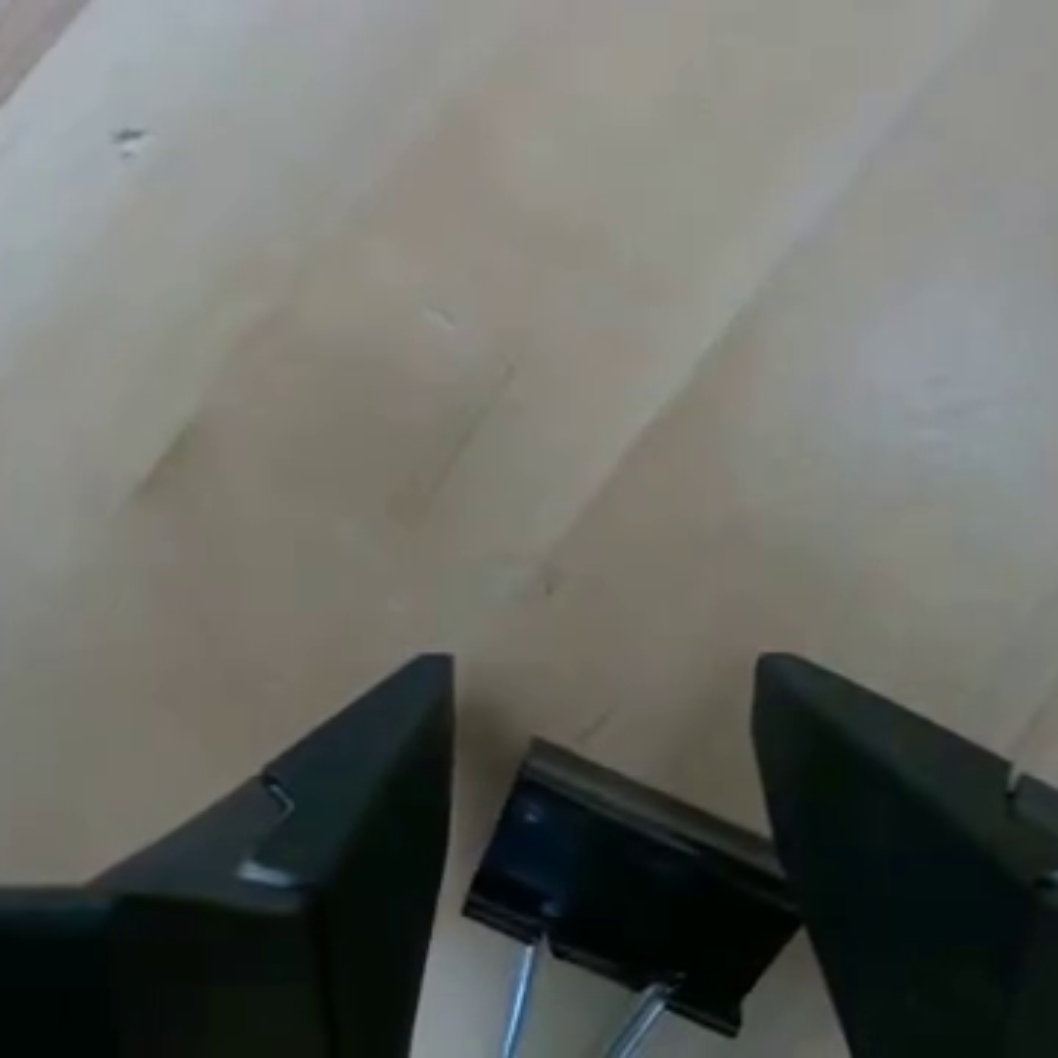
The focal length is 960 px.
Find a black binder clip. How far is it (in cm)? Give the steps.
Position in the image: (624, 871)
Edges: (478, 877), (744, 995)
Span in pixels = sqrt((744 - 478)^2 + (995 - 877)^2) = 291 px
Real span ≈ 3.3 cm
Distance from the camera = focal length * real span / span in pixels = 960 * 3.3 / 291 = 10.9 cm
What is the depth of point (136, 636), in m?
0.114
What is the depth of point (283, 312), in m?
0.114
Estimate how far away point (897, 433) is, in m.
0.111
